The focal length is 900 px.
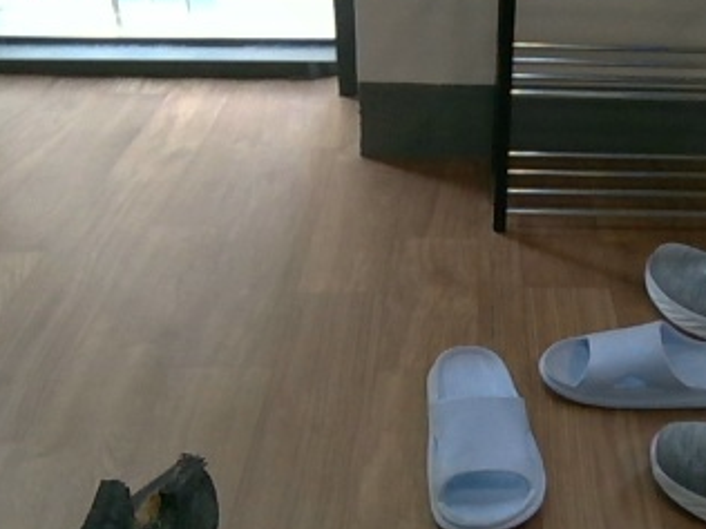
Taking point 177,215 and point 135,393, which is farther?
point 177,215

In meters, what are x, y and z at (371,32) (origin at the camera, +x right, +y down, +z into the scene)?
(0.030, -0.335, 1.309)

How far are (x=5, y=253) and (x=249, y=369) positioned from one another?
444 millimetres

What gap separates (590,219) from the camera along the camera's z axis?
116.6cm

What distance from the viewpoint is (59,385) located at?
947 millimetres

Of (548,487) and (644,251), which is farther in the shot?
(644,251)

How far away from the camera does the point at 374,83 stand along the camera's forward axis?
4.476 ft

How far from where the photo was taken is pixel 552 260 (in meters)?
1.080

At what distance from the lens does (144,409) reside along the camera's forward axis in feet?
2.954

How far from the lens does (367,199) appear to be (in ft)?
4.128

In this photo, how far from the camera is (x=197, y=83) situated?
1749 mm

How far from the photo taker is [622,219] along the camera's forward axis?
1160 mm

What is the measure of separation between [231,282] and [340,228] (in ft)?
0.573

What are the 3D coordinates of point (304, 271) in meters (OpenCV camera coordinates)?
(-0.055, 0.009, 1.105)

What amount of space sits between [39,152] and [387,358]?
810 millimetres

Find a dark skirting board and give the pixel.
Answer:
[425,121]

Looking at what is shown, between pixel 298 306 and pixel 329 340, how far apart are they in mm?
81

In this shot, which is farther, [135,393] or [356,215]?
[356,215]
